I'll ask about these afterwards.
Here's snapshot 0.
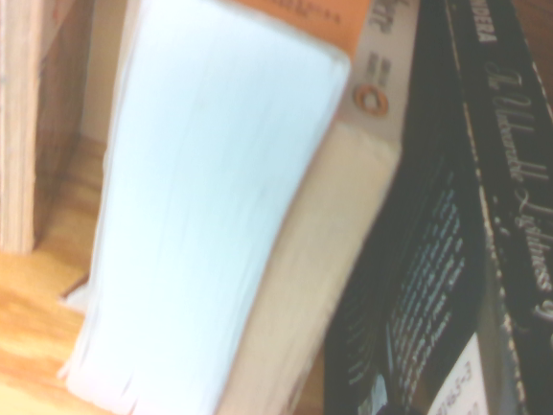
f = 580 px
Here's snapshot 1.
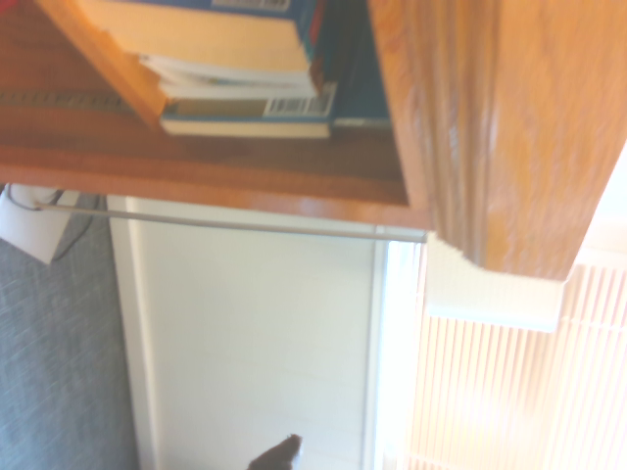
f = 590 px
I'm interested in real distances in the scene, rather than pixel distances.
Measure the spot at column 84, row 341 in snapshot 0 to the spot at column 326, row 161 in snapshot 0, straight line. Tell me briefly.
Close to 4 inches.
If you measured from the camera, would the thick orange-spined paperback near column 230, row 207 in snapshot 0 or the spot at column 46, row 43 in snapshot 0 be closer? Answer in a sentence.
That would be the thick orange-spined paperback near column 230, row 207 in snapshot 0.
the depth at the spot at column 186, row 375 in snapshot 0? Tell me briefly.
Around 6 inches.
